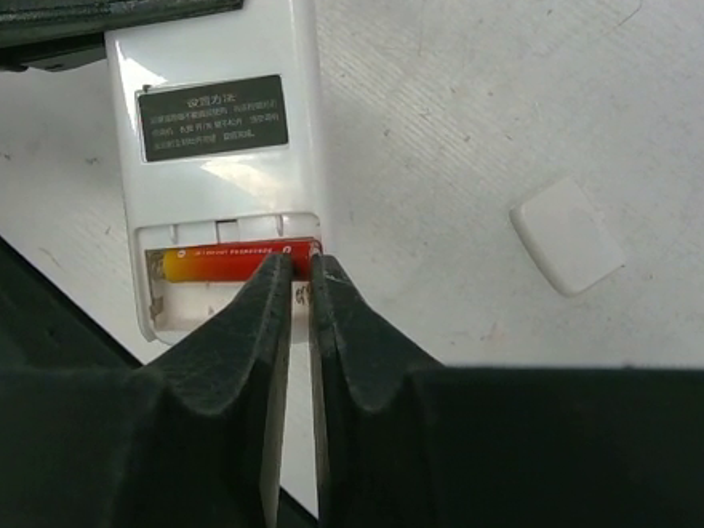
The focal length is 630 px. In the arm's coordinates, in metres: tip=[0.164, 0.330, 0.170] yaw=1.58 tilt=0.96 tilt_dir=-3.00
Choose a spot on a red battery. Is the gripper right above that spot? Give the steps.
Red battery: at (223, 261)
Going straight down, the gripper lands at: (363, 253)
Error right in the picture: about -0.019 m
Error up in the picture: about 0.001 m
Picture right, in the arm's axes = (cos(yaw), sin(yaw)) = (cos(1.58), sin(1.58)) = (-0.009, 1.000)
Picture up, in the arm's axes = (-sin(yaw), cos(yaw)) = (-1.000, -0.009)
Move = error right * picture right + error up * picture up = -0.019 * (-0.009, 1.000) + 0.001 * (-1.000, -0.009) = (-0.001, -0.019) m
New position = tip + move = (0.164, 0.330) + (-0.001, -0.019) = (0.163, 0.311) m
Length of the move = sqrt((-0.001)^2 + (-0.019)^2) = 0.019 m
Lined up (within 0.02 m)? 0.019 < 0.02, so yes
